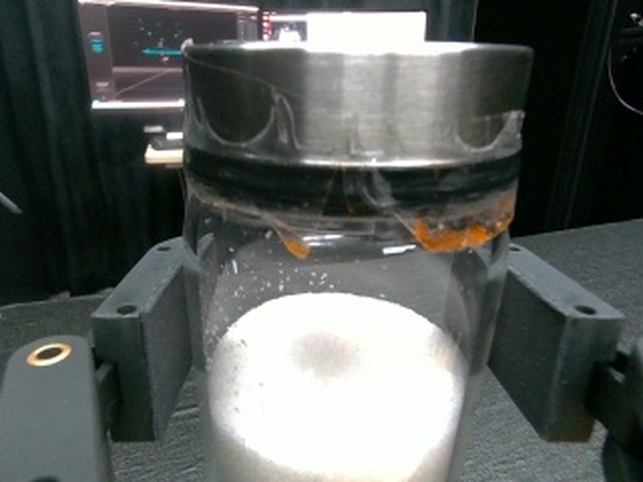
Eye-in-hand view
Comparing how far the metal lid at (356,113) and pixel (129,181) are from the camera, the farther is pixel (129,181).
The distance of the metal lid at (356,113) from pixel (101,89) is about 2.1 metres.
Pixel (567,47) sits 1.1 metres from the camera.
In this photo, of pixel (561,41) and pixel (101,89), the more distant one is pixel (101,89).
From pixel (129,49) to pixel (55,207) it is 0.9 metres.
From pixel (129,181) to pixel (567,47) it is 1.9 metres.
